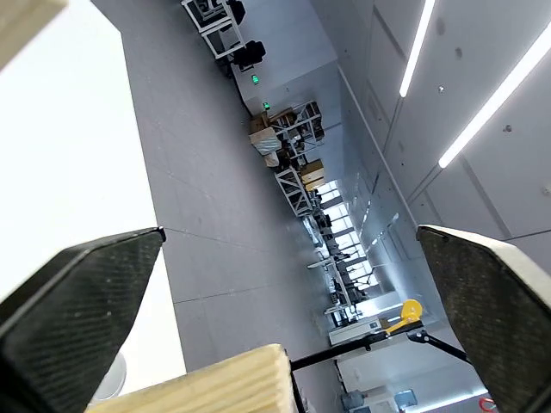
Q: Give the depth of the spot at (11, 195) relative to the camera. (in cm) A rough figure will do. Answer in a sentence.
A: The z-distance from the camera to the spot at (11, 195) is 26 cm.
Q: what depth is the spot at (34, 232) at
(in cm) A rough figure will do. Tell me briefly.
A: The depth at the spot at (34, 232) is 27 cm.
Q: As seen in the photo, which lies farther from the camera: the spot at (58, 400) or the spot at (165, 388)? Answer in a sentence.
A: Of the spot at (58, 400) and the spot at (165, 388), the one sitting further away is the spot at (165, 388).
